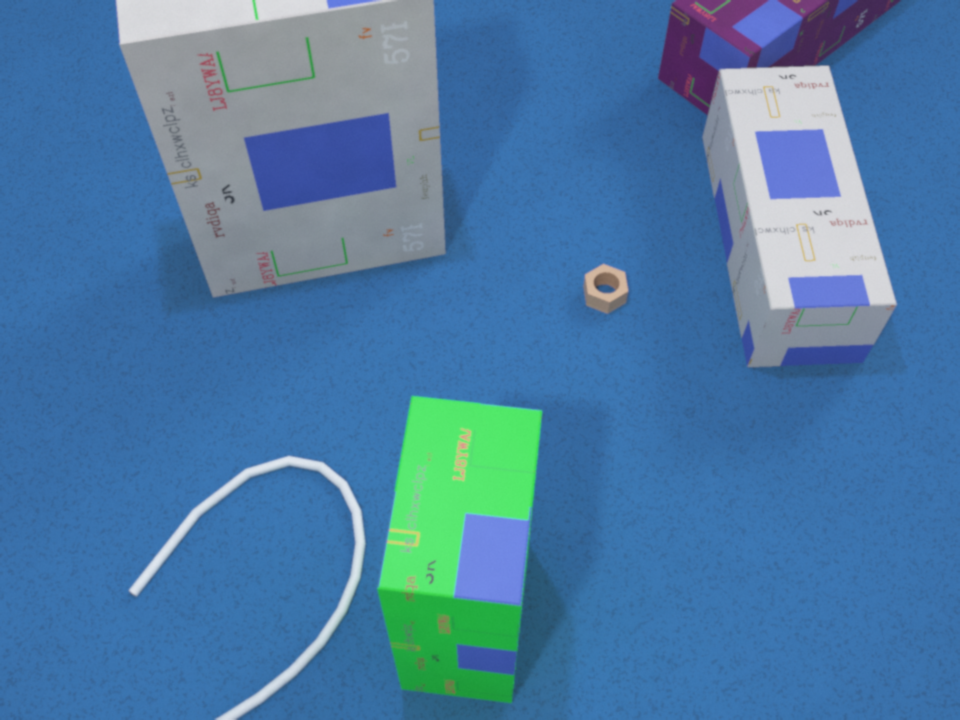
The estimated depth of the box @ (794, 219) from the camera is 66 centimeters.
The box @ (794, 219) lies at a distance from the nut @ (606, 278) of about 12 centimeters.
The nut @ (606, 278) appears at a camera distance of 71 centimeters.
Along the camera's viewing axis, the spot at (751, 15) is 75 centimeters out.
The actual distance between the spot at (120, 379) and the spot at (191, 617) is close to 16 centimeters.
